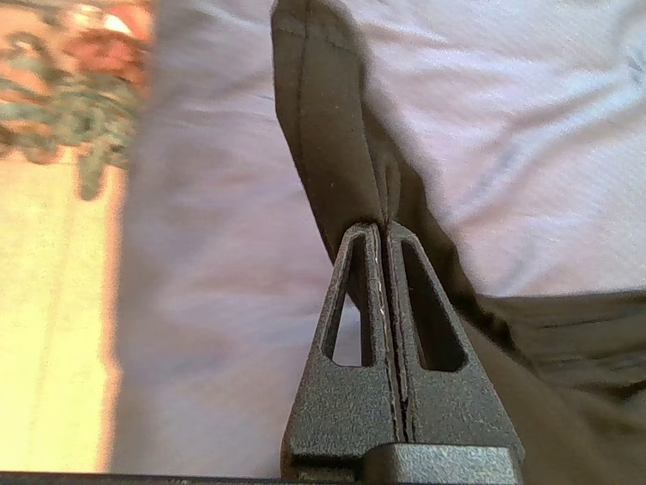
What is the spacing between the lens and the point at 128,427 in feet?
0.76

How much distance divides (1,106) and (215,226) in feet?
2.68

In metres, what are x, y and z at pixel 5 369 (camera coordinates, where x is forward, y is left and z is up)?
(0.796, 0.567, -0.228)

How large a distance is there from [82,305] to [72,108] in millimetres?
379

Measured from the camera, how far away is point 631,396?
0.810ft

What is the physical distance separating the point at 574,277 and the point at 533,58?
0.555ft

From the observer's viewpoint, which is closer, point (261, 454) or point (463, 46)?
point (261, 454)

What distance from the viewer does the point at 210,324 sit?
24.1 cm

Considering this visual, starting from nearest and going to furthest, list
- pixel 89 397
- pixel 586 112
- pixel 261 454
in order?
pixel 261 454, pixel 586 112, pixel 89 397

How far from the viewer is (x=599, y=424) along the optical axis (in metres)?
0.23

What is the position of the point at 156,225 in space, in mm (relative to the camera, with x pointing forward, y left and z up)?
(267, 100, 10)

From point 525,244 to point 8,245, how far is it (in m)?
0.92

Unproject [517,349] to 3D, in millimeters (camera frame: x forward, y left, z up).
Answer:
(242, -110, -60)

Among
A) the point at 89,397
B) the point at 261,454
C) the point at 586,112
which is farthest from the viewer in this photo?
the point at 89,397

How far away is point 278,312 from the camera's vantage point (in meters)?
0.25

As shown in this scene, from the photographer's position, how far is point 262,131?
0.28 metres

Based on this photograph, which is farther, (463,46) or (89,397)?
(89,397)

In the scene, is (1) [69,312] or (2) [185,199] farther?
(1) [69,312]

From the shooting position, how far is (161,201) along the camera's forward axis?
272 mm

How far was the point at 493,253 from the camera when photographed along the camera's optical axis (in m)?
0.28

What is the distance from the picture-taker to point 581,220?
0.29m

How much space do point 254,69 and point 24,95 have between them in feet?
2.54

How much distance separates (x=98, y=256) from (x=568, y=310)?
2.718 feet
